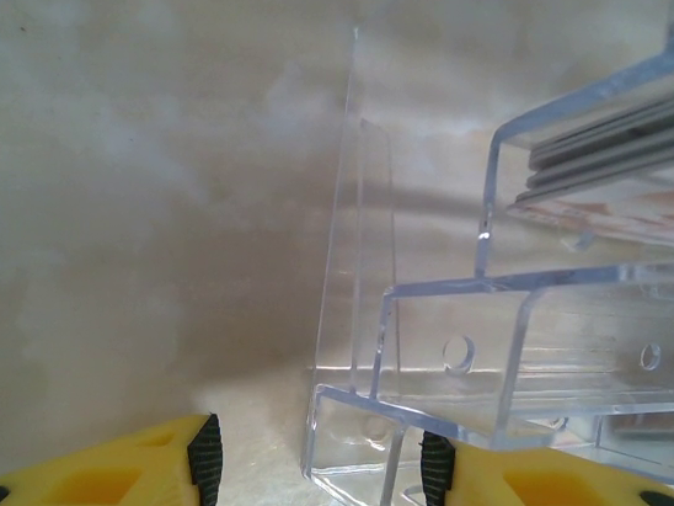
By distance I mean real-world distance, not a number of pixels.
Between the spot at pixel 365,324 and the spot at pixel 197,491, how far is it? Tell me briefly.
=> Approximately 5.2 centimeters.
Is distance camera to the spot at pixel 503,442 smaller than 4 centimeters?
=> No.
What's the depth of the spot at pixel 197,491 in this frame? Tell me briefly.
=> The depth is 7.8 centimeters.
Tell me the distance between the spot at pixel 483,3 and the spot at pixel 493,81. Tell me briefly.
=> roughly 1.9 centimeters
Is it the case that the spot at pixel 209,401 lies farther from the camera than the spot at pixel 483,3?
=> No.
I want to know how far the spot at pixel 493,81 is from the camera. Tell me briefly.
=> Close to 12.7 centimeters.
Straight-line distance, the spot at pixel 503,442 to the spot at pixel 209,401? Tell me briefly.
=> roughly 5.7 centimeters
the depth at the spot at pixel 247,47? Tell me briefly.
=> Estimated at 9.7 centimeters.
